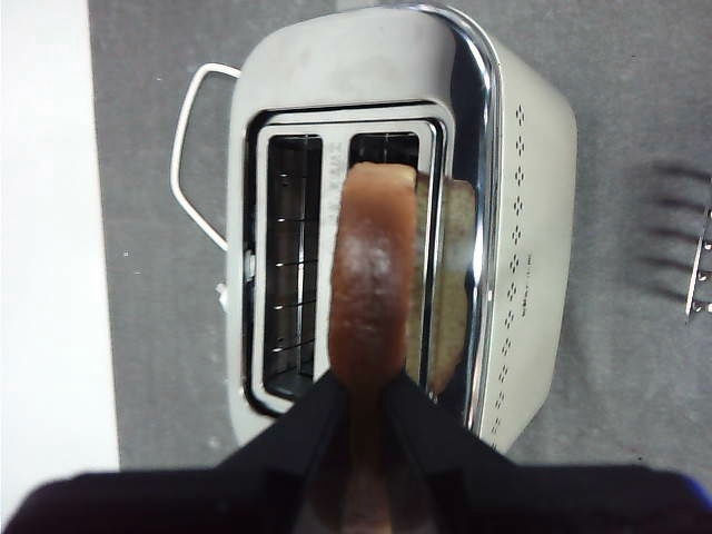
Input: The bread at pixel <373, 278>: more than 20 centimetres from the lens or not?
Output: No
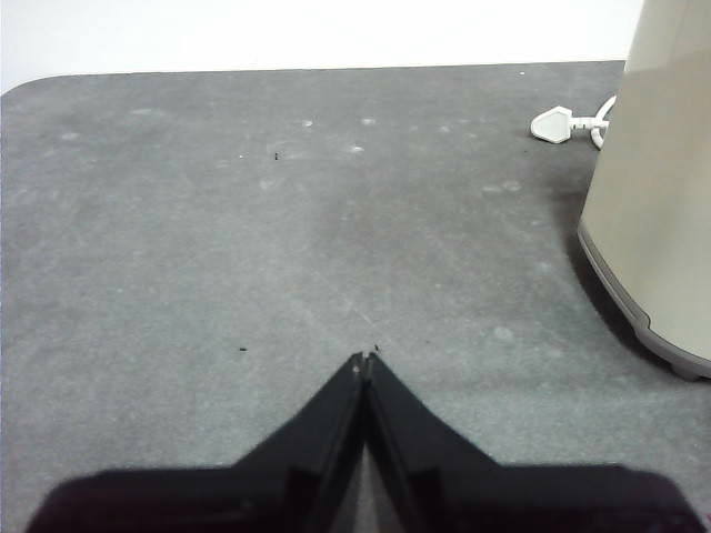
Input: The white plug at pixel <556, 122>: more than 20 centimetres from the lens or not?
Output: Yes
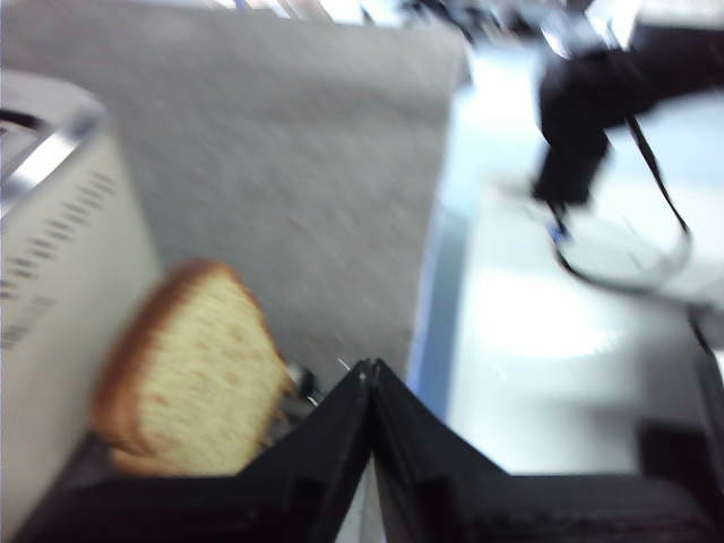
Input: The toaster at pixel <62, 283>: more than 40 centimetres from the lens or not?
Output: No
